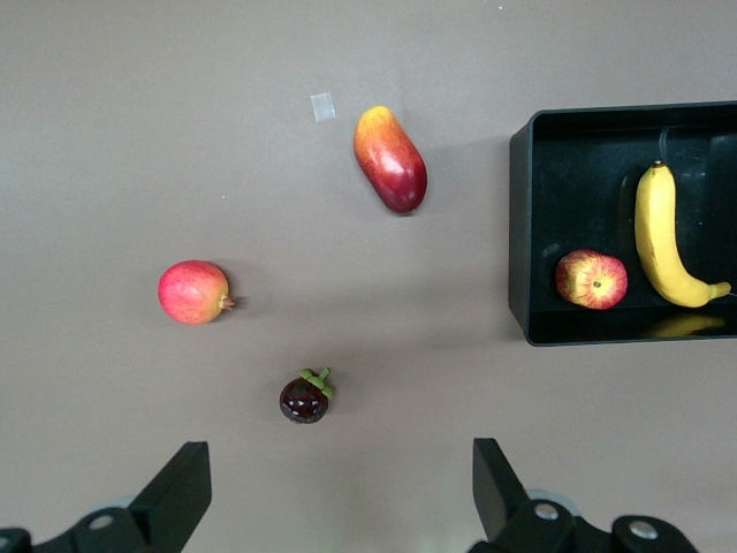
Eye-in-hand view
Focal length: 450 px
What's the range from the camera to the banana at (x=667, y=242)?
A. 74 cm
B. 51 cm
C. 107 cm
B.
How far does the apple at (x=593, y=280) lie from the point of view of this shot?
A. 105 cm
B. 23 cm
C. 50 cm
D. 11 cm
C.
Estimate the camera's range to the spot at pixel (x=259, y=192).
A. 54 cm
B. 203 cm
C. 105 cm
D. 28 cm
A.
does the spot at pixel (x=267, y=527) exceed 100 cm in distance from the camera
A. Yes
B. No
B.
From this vantage point, how far off is the spot at pixel (x=171, y=475)?
A. 18 cm
B. 13 cm
C. 26 cm
B.
